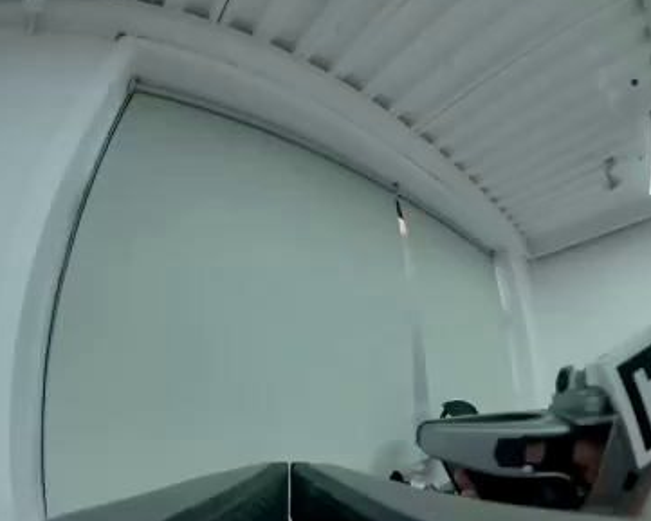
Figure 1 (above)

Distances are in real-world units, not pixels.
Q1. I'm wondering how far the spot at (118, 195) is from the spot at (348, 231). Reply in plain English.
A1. The spot at (348, 231) and the spot at (118, 195) are 1.17 metres apart.

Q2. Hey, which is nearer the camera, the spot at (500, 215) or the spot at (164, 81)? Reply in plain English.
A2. The nearer to the camera, of the spot at (500, 215) and the spot at (164, 81), is the spot at (164, 81).

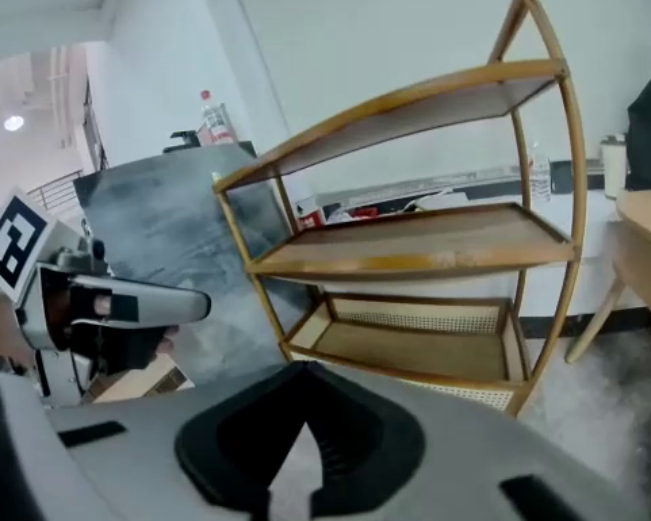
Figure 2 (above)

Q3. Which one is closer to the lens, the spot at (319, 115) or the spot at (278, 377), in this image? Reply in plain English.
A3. In the comparison between the spot at (319, 115) and the spot at (278, 377), the closer to the camera is the spot at (278, 377).

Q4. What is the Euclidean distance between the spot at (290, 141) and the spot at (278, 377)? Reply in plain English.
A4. The actual distance between the spot at (290, 141) and the spot at (278, 377) is close to 0.32 metres.

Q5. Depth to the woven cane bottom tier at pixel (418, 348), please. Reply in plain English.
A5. From the lens, the woven cane bottom tier at pixel (418, 348) is about 0.61 metres away.

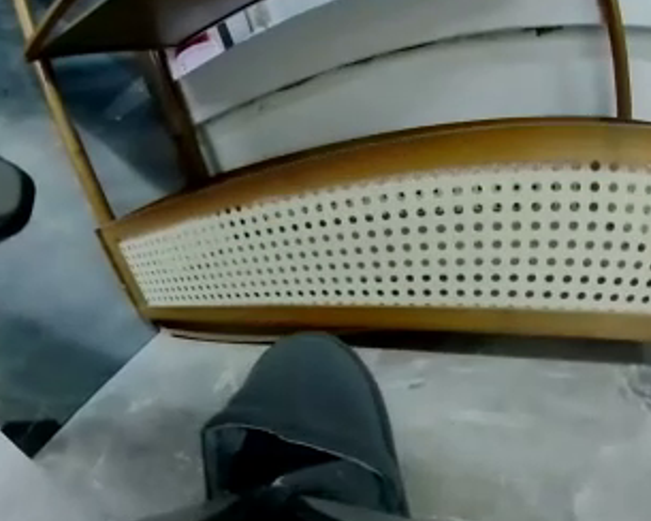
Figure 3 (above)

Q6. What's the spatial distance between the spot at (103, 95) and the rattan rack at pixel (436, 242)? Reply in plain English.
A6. Straight-line distance, the spot at (103, 95) to the rattan rack at pixel (436, 242): 0.53 metres.

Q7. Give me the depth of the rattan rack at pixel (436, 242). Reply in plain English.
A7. The z-distance from the camera to the rattan rack at pixel (436, 242) is 0.24 metres.

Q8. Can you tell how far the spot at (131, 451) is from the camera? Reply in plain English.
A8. The distance between the lens and the spot at (131, 451) is 0.25 metres.

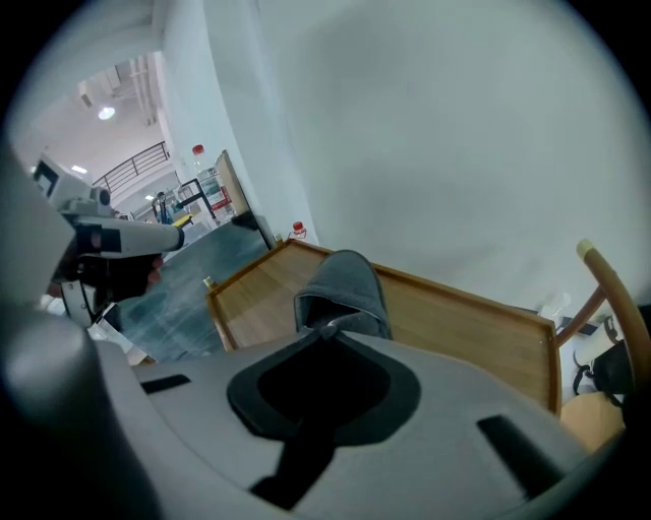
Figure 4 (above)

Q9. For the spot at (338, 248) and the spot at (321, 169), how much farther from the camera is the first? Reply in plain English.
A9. The range offset of the spot at (338, 248) beyond the spot at (321, 169) is 0.14 metres.

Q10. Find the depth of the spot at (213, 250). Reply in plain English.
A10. The estimated depth of the spot at (213, 250) from the camera is 0.35 metres.

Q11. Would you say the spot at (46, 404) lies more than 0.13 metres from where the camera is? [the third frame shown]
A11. Yep

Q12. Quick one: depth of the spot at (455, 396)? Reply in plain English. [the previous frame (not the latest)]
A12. Measured from the camera, the spot at (455, 396) is 0.25 metres away.

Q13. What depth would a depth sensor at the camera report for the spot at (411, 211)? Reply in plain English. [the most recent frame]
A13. The spot at (411, 211) lies at roughly 0.33 metres from the camera.

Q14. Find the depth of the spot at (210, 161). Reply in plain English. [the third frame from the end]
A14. The spot at (210, 161) appears at a camera distance of 0.46 metres.

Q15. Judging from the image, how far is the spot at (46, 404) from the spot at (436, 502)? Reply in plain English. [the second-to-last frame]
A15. The real-world distance between the spot at (46, 404) and the spot at (436, 502) is approximately 0.46 metres.

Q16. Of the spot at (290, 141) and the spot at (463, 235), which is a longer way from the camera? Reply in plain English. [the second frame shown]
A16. Between the spot at (290, 141) and the spot at (463, 235), the greater distance from the camera belongs to the spot at (463, 235).

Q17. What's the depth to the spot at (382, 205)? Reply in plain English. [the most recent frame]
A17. In camera coordinates, the spot at (382, 205) has a depth of 0.37 metres.

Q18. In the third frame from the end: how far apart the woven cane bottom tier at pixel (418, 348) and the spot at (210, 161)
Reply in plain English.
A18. Taking depth into account, the woven cane bottom tier at pixel (418, 348) and the spot at (210, 161) are 0.83 metres apart.

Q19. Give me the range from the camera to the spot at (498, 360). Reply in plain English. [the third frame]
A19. The range from the camera to the spot at (498, 360) is 0.28 metres.

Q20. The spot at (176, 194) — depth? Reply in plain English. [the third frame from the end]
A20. The spot at (176, 194) has a depth from the camera of 0.39 metres.

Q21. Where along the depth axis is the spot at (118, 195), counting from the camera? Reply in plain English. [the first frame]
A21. From the lens, the spot at (118, 195) is about 0.87 metres away.

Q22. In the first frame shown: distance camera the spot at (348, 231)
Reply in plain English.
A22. Seen from the camera, the spot at (348, 231) lies at a depth of 1.61 metres.

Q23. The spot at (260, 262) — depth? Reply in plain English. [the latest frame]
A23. From where the picture was taken, the spot at (260, 262) is about 0.42 metres away.

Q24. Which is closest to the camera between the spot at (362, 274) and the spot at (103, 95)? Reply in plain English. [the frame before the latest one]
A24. The nearer to the camera, of the spot at (362, 274) and the spot at (103, 95), is the spot at (362, 274).

